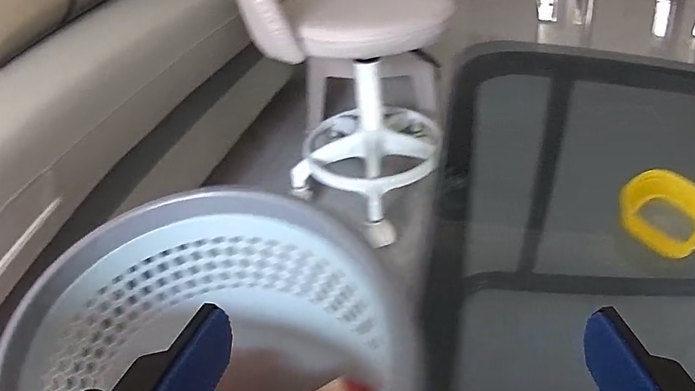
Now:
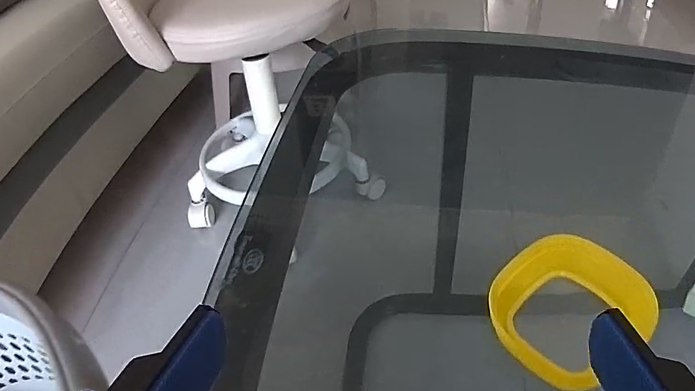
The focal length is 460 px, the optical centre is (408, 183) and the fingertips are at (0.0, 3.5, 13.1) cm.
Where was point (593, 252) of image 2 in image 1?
[680, 181]
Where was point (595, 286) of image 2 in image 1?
[683, 203]
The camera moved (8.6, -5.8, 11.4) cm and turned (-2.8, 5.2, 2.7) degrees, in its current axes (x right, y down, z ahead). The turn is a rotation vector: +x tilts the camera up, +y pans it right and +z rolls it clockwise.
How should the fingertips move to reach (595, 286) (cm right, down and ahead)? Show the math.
In image 1: (683, 203)
Lens distortion: significant, but it mostly cancels in the depth
Corrected for the turn = (683, 203) rotated by (2.8, -5.2, -2.7) degrees = (629, 169)
Parallax in y = 169 - 286 = -117 px
Pixels from centre = 169 - 183 = -14 px
Depth = (focal length * move down - pixels from centre * move ahead) / parallax = (460 * (-5.8) - (-14) * 11.4) / (-117) = (-2668 - (-159.6)) / (-117) = -2508.4 / (-117) = 21.4 cm
Right of the camera ≈ 9.5 cm
Down from the camera ≈ 5.2 cm
Offset = (right, down, depth) - fingertips = (9.5, 5.2, 21.4) - (0.0, 3.5, 13.1) = (9.5, 1.7, 8.3) cm
Is that point where the fingertips would close? no
